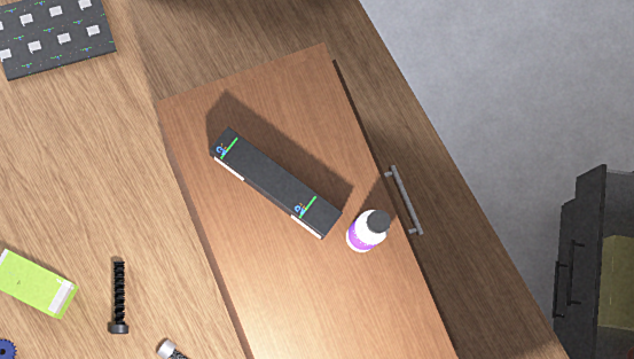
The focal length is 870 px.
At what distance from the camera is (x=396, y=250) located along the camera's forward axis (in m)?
1.248

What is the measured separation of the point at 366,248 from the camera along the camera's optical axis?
1.205m

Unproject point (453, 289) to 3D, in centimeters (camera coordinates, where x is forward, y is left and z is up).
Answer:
(153.6, -24.1, -19.4)

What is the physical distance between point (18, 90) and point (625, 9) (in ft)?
6.448

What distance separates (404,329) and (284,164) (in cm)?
29.0

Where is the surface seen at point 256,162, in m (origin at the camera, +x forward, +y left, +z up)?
(1.215, 0.085, 0.024)

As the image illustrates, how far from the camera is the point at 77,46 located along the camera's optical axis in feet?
5.044

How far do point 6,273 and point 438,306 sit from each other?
2.246 feet

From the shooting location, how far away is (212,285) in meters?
1.488

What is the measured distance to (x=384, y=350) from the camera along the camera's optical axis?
1216 mm

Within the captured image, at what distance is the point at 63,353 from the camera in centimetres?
143.4

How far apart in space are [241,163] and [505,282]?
59.2 cm

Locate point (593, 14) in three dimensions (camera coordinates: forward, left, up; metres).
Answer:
(2.739, -0.856, 0.511)

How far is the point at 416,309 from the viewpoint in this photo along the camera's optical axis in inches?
48.56

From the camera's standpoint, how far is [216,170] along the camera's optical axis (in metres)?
1.241

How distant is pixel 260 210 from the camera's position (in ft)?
4.058

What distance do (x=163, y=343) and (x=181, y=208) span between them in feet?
0.769

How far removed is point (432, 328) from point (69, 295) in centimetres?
60.1

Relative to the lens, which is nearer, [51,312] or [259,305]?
[259,305]
